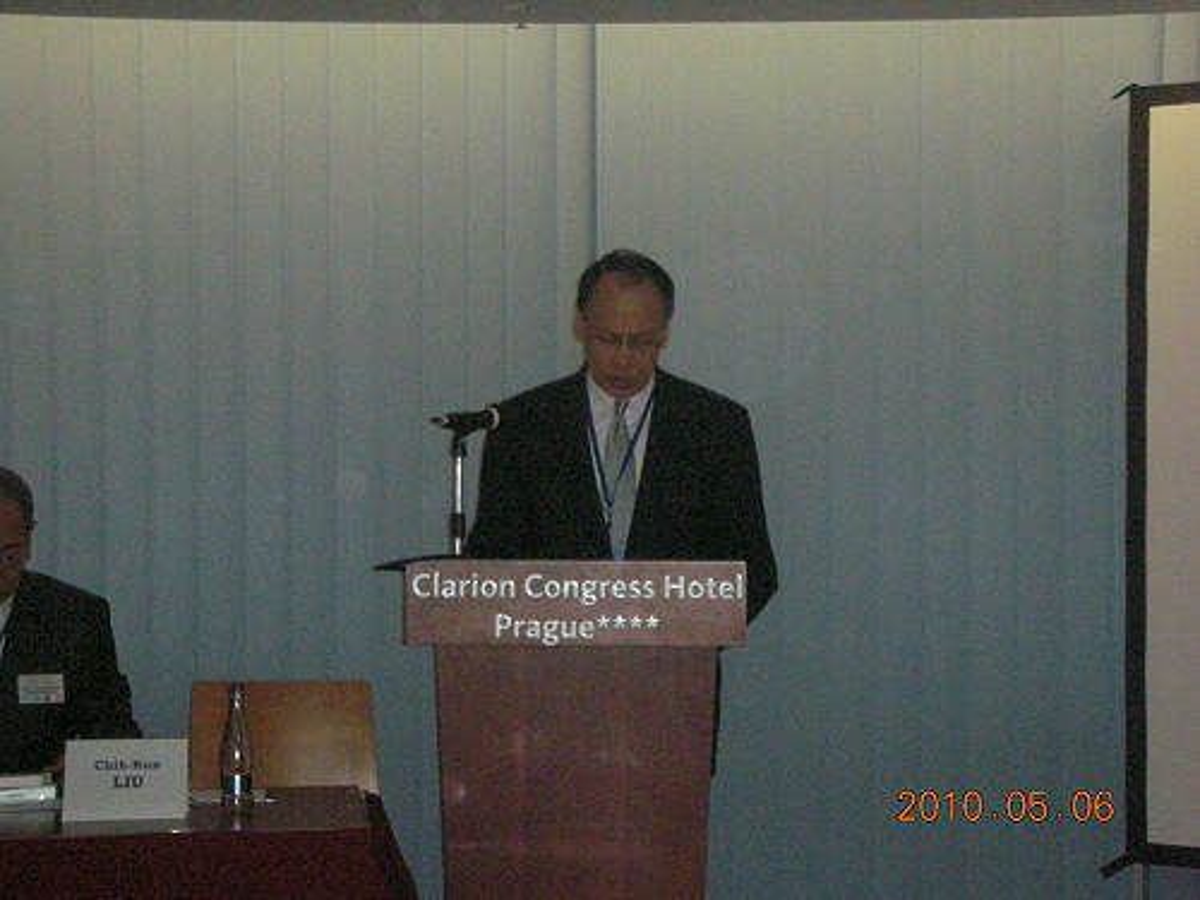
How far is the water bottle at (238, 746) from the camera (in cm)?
628.0
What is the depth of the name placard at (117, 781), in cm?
621.0
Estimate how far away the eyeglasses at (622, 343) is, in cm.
668.0
